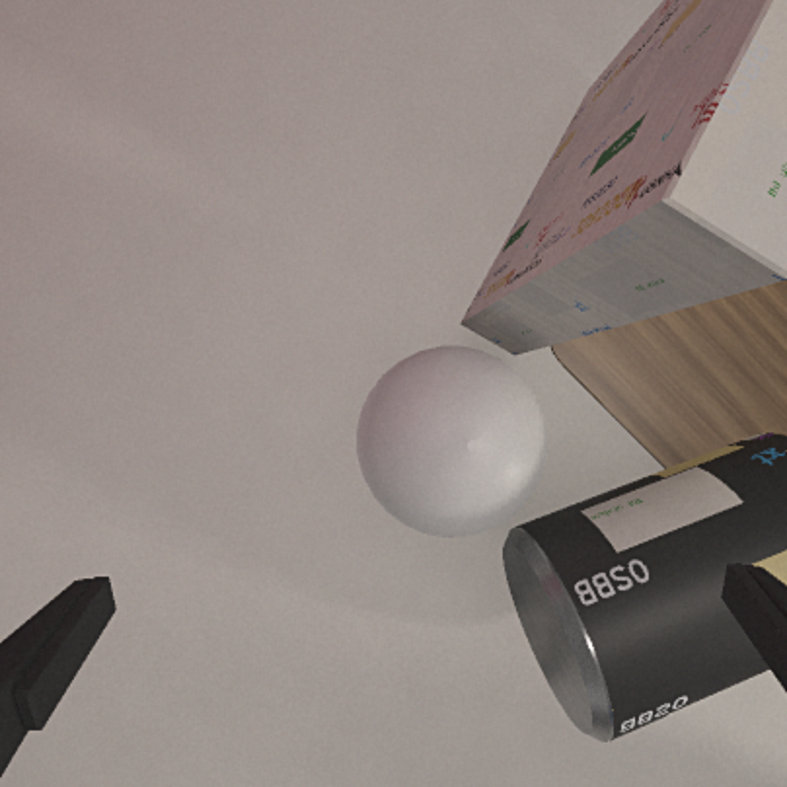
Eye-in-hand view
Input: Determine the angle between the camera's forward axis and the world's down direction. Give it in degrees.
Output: 7
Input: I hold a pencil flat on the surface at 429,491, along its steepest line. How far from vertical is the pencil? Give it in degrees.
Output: 54
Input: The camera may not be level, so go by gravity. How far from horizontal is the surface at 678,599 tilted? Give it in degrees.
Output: 16
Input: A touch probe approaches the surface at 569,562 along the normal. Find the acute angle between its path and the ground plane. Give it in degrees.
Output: 40
